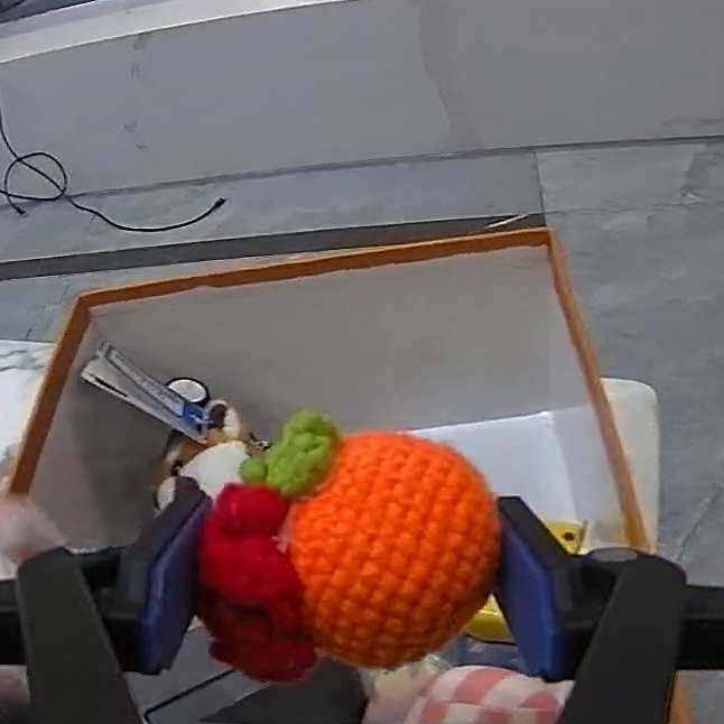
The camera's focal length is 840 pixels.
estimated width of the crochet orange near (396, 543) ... 1.1 in
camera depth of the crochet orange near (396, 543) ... 4.1 in
